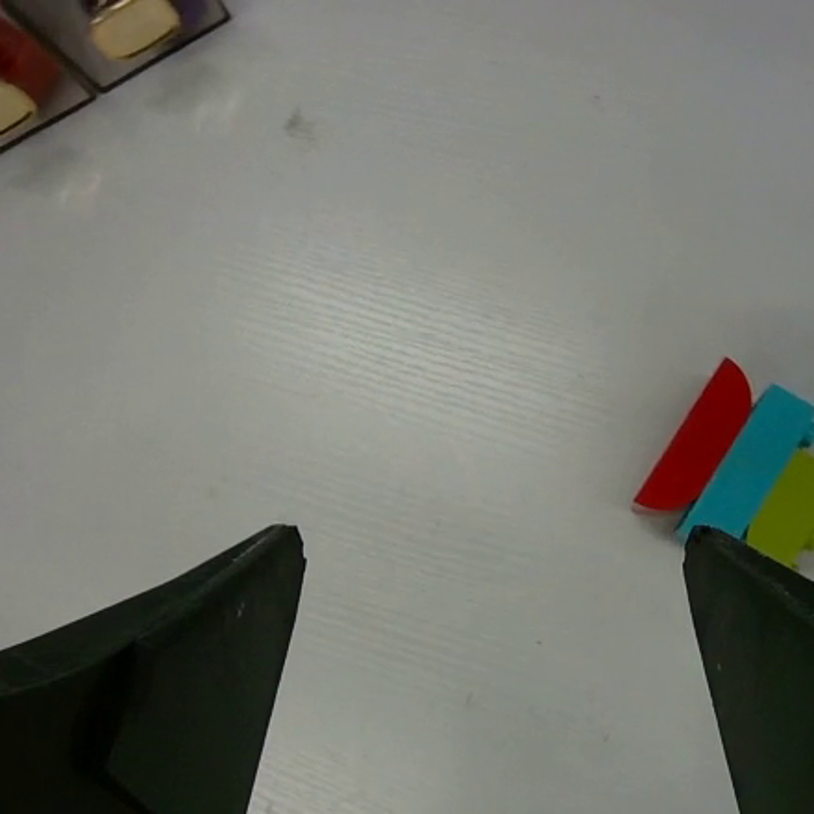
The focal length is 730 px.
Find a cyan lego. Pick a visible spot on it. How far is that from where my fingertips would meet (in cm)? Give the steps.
Where the fingertips would meet: at (489, 543), depth ≈ 14.9 cm
Cyan lego: at (781, 426), depth ≈ 25.6 cm
Ahead = object depth - fingertip depth = 25.6 - 14.9 = 10.7 cm
Right of the fingertips ≈ 10.3 cm
Down from the fingertips ≈ -2.6 cm
Distance = √(ahead² + right² + down²) = √(10.7² + 10.3² + (-2.6)²) = 15.1 cm
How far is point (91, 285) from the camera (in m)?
0.349
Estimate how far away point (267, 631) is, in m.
0.131
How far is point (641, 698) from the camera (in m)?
0.276
